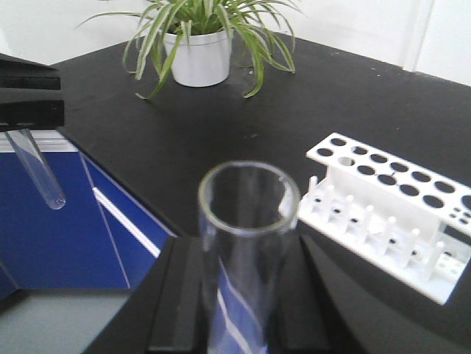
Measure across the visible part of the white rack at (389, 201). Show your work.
Real size ≈ 13.8 cm
Endpoints: (360, 256), (411, 163)
Size in pixels = √((411 - 360)² + (256 - 163)²) = 106 px
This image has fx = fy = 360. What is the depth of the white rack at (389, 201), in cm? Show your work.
Distance = focal length × real size / size in pixels = 360 × 13.8 / 106 = 46.9 cm
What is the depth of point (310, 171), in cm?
62.2
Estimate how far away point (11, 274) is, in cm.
121.1
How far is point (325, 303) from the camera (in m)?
0.08
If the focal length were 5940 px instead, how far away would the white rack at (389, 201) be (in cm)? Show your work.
Distance = focal length × real size / size in pixels = 5940 × 13.8 / 106 = 773.3 cm
